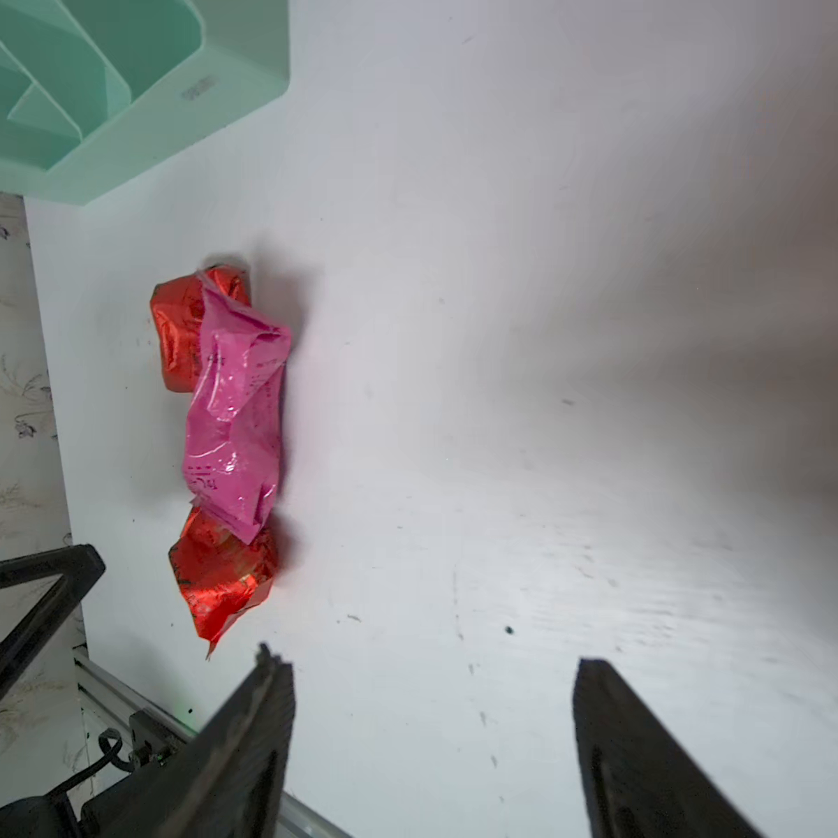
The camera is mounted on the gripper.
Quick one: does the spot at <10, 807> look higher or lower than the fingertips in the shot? In the shot, the spot at <10, 807> appears lower than the fingertips.
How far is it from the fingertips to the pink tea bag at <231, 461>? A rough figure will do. My estimate: 6 inches.
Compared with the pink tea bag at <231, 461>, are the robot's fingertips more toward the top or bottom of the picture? The robot's fingertips are nearer the bottom of the picture than the pink tea bag at <231, 461>.
